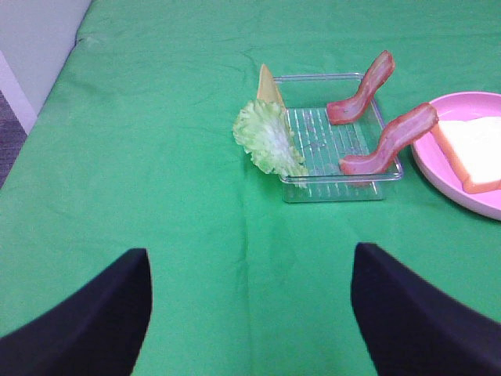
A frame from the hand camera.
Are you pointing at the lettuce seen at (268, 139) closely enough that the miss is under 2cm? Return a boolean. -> False
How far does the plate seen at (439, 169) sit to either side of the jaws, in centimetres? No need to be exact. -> Estimate: 24cm to the right.
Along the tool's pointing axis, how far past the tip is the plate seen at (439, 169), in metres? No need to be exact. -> 0.34m.
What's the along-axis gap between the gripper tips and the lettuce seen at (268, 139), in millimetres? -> That'd be 318mm.
